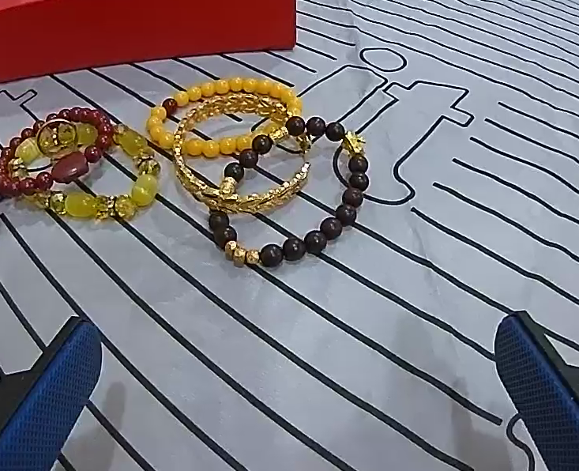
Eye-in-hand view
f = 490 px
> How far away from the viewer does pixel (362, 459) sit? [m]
around 0.127 m
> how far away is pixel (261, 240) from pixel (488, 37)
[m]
around 0.210 m
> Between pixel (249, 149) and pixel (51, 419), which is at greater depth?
pixel (249, 149)
